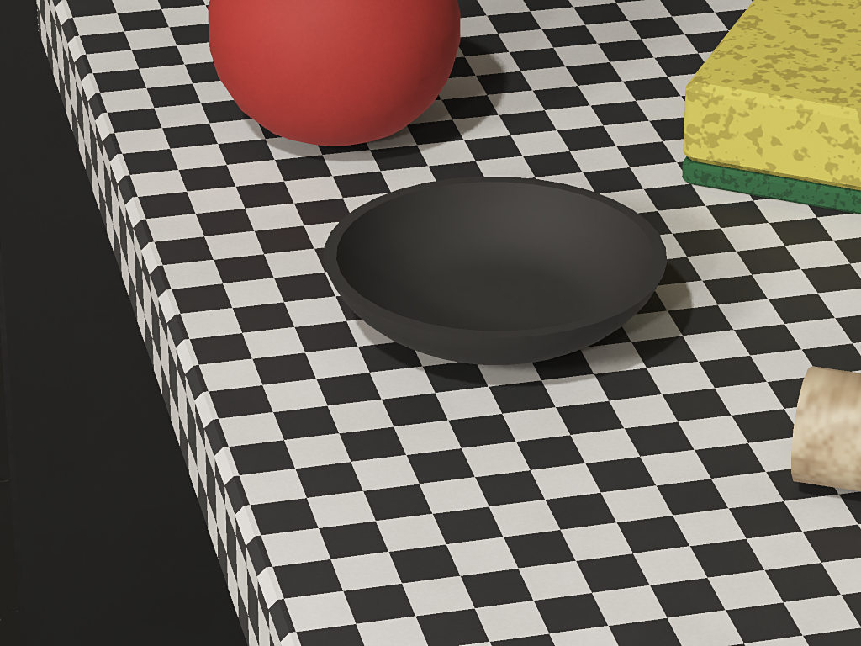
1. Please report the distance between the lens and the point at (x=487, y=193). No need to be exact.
The distance between the camera and the point at (x=487, y=193) comes out to 846 millimetres.
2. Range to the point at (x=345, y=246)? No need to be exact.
The distance between the camera and the point at (x=345, y=246) comes out to 823 millimetres.
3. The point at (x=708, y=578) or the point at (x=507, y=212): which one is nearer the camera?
Of the point at (x=708, y=578) and the point at (x=507, y=212), the camera is closer to the point at (x=708, y=578).
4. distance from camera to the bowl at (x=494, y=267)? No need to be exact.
In camera coordinates, the bowl at (x=494, y=267) has a depth of 838 millimetres.
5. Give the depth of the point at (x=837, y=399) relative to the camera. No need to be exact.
The range from the camera to the point at (x=837, y=399) is 745 millimetres.
